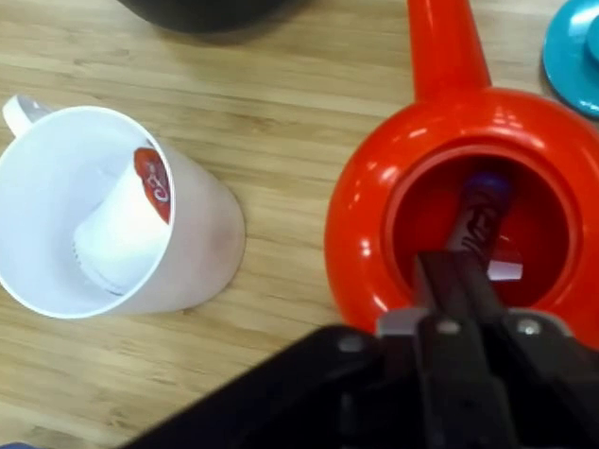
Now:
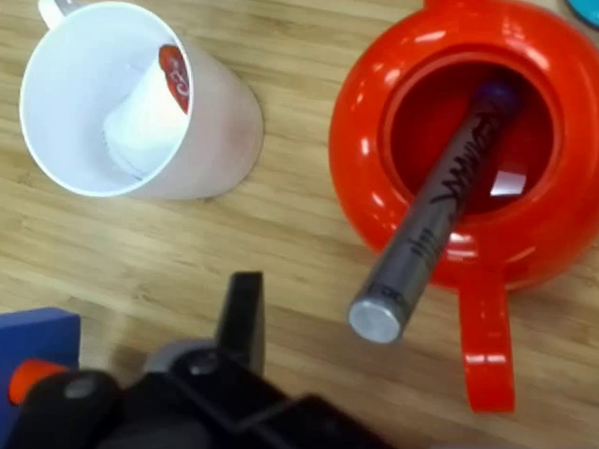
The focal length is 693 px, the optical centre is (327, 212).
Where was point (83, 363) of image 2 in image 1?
out of view
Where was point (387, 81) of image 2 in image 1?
[386, 179]
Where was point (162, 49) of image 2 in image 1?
[138, 153]
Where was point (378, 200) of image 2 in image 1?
[381, 305]
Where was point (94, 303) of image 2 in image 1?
[62, 433]
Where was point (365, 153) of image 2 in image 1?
[366, 255]
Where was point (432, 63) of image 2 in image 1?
[432, 158]
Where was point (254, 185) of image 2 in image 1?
[237, 293]
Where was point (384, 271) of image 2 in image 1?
hidden
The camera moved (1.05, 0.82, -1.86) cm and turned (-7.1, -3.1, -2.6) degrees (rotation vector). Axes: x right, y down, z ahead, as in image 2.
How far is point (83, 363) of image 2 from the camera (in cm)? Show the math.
Same point in image 1: out of view, so can't triangulate
Depth: about 34.7 cm
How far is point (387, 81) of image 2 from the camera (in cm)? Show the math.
Same point in image 1: (386, 179)
Lens distortion: small
Without the rotation = (386, 179) rotated by (7.1, 3.1, 2.6) degrees = (429, 95)
Disparity in x = 429 - 387 = 42 px
Pixels from centre = 429 - 327 = 102 px
Depth = (focal length * move right - pixels from centre * move ahead) / disparity = (693 * 1.05 - 102 * (-1.86)) / 42 = (727.65 - (-189.72)) / 42 = 917.37 / 42 = 21.8 cm
